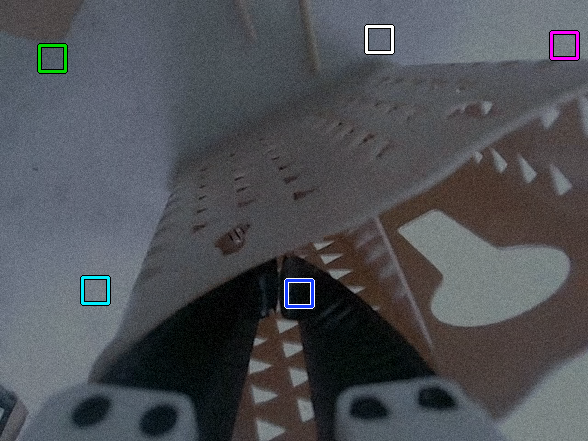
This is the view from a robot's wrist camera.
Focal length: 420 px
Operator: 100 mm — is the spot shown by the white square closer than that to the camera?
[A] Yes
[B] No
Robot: B
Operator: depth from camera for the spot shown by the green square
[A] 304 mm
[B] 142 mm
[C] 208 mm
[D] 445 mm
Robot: C
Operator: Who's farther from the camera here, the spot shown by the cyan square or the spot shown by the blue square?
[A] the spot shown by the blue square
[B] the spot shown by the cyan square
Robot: B
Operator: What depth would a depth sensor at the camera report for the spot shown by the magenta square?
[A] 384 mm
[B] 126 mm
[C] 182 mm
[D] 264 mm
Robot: D
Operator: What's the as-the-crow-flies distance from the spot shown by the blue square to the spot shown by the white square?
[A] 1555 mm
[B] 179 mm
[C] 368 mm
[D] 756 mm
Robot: B
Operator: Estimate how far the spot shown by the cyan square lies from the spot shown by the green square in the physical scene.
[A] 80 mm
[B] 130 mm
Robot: B
